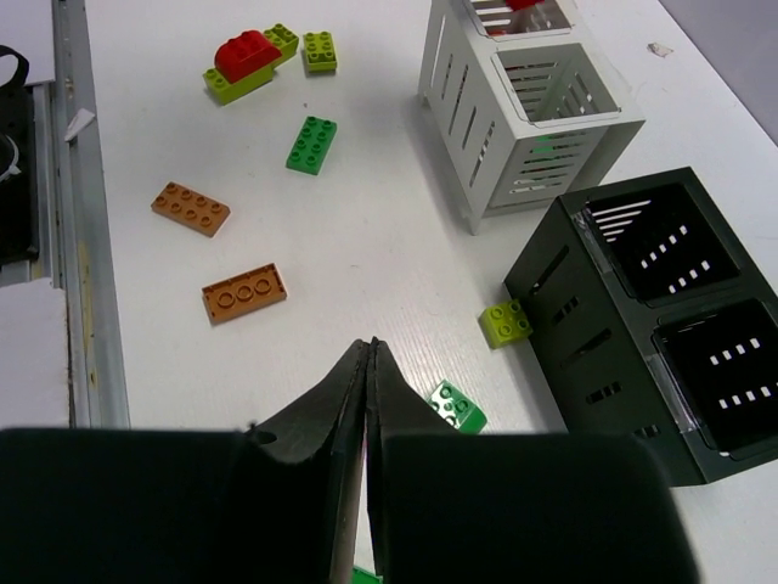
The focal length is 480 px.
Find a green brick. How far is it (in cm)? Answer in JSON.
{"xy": [503, 321], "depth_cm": 39.7}
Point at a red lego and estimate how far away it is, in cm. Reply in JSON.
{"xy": [247, 54], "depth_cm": 47.9}
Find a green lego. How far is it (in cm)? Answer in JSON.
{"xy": [306, 157], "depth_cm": 46.1}
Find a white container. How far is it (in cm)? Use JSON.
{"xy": [514, 122], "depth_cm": 34.0}
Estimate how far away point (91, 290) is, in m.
0.409
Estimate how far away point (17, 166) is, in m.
0.432
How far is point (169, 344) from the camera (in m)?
0.388
